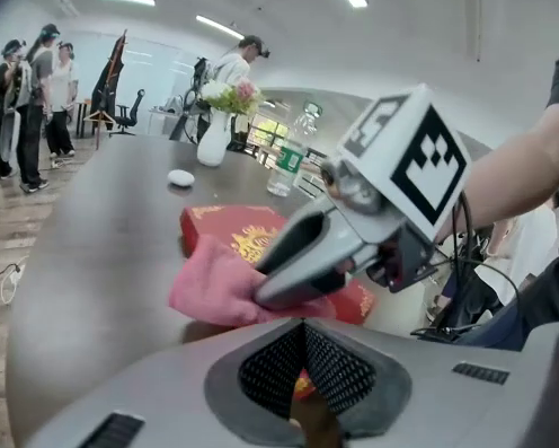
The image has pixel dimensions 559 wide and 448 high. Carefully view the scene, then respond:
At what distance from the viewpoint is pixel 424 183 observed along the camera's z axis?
8.8cm

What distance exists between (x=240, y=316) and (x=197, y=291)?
0.042 meters

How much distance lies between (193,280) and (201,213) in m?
0.137

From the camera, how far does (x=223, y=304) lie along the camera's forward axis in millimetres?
133

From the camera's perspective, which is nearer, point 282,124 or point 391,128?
point 391,128

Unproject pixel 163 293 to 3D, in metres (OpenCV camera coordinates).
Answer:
(-0.136, 0.078, 0.172)

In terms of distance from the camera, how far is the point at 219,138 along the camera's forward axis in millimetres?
602

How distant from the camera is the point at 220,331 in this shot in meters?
0.160

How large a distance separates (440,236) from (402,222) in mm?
79

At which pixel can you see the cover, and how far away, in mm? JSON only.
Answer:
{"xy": [230, 227], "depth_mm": 252}

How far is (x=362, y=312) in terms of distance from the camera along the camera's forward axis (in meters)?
0.178

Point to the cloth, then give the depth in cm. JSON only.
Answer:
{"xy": [213, 282], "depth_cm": 14.0}

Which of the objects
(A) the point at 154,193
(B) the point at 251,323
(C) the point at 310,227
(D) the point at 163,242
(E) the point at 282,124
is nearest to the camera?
(B) the point at 251,323

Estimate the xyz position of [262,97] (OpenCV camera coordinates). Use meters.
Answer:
(-0.072, -0.442, 0.527)

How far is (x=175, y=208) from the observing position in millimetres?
326

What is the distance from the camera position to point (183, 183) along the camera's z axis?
40.3 cm

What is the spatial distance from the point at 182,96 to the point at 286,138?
3.841m

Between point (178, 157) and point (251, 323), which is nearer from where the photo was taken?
point (251, 323)

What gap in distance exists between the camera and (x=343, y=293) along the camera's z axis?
0.200 meters
